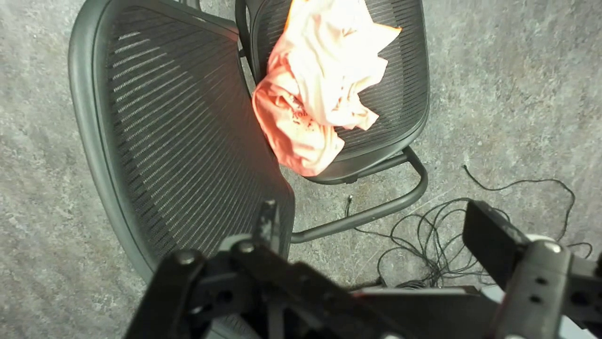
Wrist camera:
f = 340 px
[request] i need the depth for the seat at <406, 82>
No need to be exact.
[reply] 0.91 metres
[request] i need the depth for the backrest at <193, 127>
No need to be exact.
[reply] 0.47 metres
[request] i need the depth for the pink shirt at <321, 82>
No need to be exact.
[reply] 0.81 metres
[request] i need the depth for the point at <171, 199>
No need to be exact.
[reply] 0.43 metres
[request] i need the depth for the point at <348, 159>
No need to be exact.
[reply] 0.93 metres
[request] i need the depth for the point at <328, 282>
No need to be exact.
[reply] 0.09 metres
